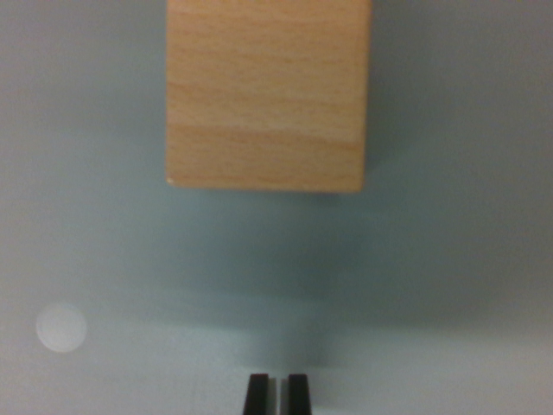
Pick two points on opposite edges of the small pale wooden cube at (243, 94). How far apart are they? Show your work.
Real span ~ 4.4 cm
Endpoints: (167, 93), (365, 96)
Span in pixels = sqrt((365 - 167)**2 + (96 - 93)**2) = 198 px
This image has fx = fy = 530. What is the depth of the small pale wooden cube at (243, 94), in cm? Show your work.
Depth = focal length * real span / span in pixels = 530 * 4.4 / 198 = 11.8 cm
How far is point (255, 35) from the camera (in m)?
0.115
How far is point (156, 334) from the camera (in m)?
0.164
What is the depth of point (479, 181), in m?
0.159
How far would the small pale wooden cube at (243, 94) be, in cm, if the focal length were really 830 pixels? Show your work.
Depth = focal length * real span / span in pixels = 830 * 4.4 / 198 = 18.4 cm
